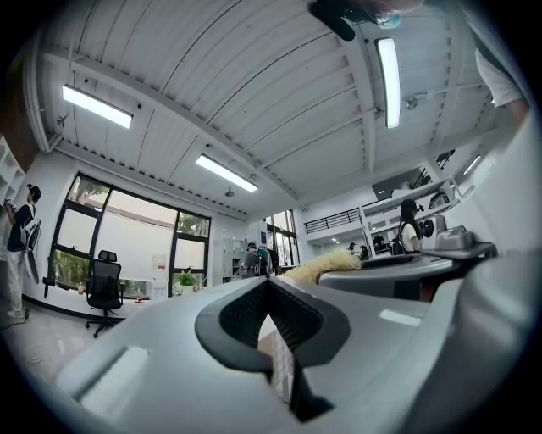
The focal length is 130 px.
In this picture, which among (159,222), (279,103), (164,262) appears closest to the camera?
(279,103)

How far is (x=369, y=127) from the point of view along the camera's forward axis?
1.441 meters

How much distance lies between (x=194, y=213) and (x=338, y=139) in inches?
158.60

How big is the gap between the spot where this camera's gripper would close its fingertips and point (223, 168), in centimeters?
208.7

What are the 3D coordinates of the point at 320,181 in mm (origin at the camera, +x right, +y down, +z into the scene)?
(1398, -836, 3133)

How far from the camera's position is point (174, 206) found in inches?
117.89

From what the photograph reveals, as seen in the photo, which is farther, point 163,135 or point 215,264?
point 215,264

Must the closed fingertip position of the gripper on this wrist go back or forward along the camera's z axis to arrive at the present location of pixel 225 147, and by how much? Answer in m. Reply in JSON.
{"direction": "forward", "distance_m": 1.638}

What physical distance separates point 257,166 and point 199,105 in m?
1.374

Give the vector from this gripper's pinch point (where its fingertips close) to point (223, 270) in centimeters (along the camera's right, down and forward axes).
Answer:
(-107.6, 136.2, 277.1)

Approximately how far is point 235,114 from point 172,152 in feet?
4.452

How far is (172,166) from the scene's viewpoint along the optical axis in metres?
2.160

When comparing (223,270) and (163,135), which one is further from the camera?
(223,270)

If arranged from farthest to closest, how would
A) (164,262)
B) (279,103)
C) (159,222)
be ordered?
(159,222) → (164,262) → (279,103)

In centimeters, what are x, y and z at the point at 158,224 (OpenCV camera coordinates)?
(-268.5, 26.5, 257.2)

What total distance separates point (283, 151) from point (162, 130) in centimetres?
208.5

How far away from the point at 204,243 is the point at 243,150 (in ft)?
9.299

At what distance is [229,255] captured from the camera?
3146mm

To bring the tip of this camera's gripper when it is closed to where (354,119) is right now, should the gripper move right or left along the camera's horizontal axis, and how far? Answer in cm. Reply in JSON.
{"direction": "right", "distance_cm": 129.9}

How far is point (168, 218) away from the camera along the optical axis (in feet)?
9.235

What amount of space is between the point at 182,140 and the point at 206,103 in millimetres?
772

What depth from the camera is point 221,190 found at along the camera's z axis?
3.163 m

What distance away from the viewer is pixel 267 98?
1.309 metres

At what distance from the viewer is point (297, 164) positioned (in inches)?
98.48

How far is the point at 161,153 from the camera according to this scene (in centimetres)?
182.1

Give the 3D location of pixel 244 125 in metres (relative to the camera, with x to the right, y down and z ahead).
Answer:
(-0.344, -1.314, 1.662)
